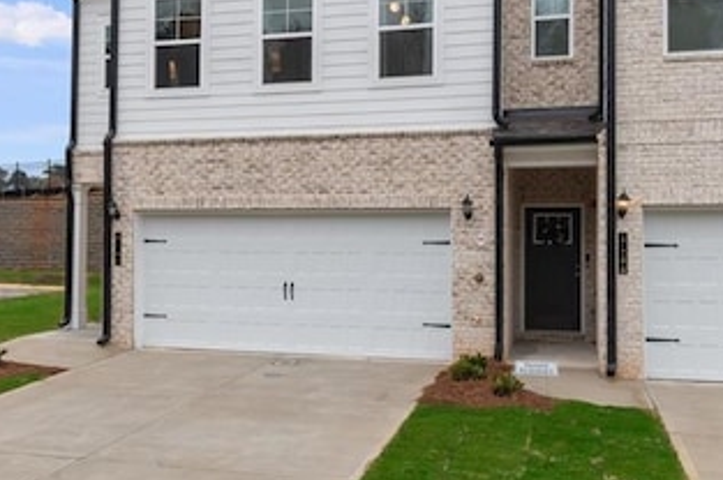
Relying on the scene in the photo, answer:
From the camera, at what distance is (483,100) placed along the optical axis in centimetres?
1161

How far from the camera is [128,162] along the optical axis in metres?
13.0

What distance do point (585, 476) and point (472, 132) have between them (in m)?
5.81

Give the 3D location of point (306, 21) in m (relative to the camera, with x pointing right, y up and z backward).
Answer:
(-0.86, 3.39, -12.24)

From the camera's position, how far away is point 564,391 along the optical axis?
10238mm

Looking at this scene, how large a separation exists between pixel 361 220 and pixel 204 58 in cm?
362

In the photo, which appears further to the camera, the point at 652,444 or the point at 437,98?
the point at 437,98

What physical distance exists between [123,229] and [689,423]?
8.71 metres

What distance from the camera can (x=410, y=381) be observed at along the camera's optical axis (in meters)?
10.7

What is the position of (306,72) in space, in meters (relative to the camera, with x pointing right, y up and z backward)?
(-0.86, 2.60, -12.30)

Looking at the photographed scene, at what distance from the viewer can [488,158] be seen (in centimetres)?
1160

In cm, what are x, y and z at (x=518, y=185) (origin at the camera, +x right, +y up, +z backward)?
(258, 92, -1344)

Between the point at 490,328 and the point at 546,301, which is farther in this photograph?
the point at 546,301

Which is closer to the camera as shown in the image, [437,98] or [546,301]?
[437,98]

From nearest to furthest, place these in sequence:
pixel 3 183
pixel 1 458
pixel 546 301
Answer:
pixel 1 458, pixel 546 301, pixel 3 183

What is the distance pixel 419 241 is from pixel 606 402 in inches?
142

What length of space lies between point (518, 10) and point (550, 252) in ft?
13.8

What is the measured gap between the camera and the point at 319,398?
984 cm

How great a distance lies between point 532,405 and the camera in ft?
30.7

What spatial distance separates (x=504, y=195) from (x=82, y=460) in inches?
270

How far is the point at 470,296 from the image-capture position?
11.8 metres

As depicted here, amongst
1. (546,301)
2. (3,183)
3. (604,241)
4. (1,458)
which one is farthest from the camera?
(3,183)

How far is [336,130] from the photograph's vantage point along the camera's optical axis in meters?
12.2
